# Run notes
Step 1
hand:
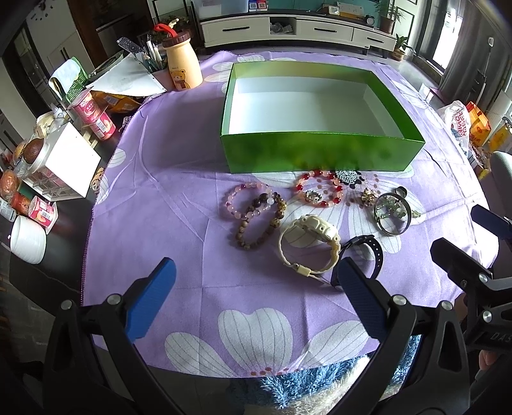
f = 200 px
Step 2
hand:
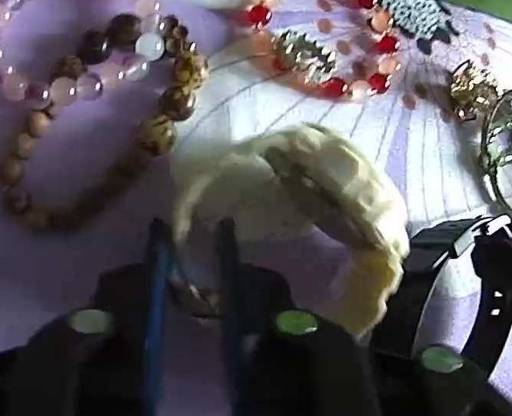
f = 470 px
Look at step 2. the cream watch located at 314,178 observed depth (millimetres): 115
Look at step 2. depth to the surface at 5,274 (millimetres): 118
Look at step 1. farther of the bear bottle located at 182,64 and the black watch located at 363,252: bear bottle
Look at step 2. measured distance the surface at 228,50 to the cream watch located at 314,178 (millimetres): 62
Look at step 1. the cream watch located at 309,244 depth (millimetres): 216
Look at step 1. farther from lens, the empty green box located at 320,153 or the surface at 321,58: surface at 321,58
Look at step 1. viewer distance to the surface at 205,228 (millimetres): 232
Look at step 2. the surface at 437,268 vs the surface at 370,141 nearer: surface at 437,268
